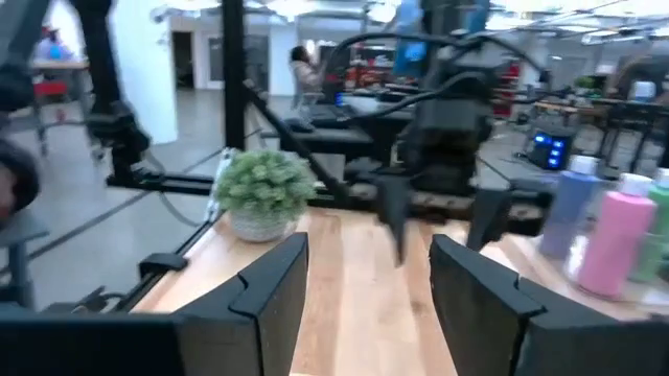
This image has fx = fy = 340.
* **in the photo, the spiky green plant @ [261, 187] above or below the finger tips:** above
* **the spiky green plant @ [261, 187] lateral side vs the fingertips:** left
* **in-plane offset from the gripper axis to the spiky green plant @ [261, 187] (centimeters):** 11.5 to the left; 11.2 down
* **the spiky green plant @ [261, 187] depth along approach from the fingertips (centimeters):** 35.8
